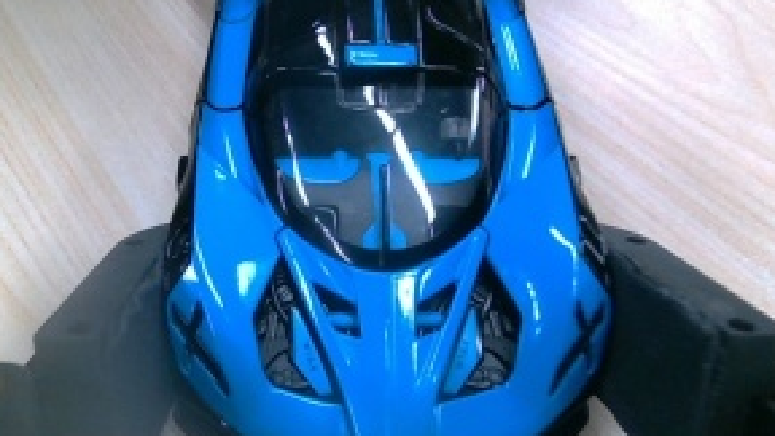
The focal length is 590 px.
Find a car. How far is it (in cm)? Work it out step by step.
Position in the image: (386, 310)
Opposite edges: (176, 211), (590, 211)
Span in the image = 590 - 176 = 414 px
True span ≈ 6.2 cm
Depth = focal length * true span / span in the image = 590 * 6.2 / 414 = 8.8 cm
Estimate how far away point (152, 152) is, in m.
0.127
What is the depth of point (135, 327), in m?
0.070
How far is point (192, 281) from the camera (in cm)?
8.5
